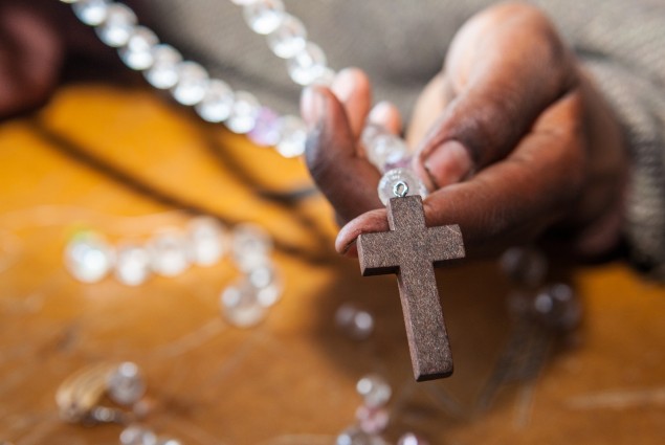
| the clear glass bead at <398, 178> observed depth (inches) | 9.9 |
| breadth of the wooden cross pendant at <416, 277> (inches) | 0.8 |
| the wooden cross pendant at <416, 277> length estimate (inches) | 1.5 |
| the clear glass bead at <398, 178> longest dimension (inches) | 0.4 |
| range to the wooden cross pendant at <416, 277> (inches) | 9.4 |
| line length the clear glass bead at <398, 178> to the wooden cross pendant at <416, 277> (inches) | 1.0 |
